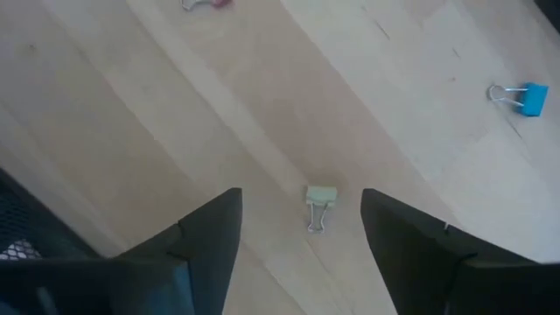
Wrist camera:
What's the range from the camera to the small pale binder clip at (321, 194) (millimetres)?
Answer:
around 147 mm
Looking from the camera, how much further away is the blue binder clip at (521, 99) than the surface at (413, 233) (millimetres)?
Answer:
around 72 mm
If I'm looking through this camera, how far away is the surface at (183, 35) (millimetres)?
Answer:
around 144 mm
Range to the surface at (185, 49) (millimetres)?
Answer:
around 144 mm
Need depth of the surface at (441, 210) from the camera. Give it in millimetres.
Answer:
around 148 mm
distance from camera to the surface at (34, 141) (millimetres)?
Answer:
around 147 mm
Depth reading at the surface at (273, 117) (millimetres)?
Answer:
around 146 mm
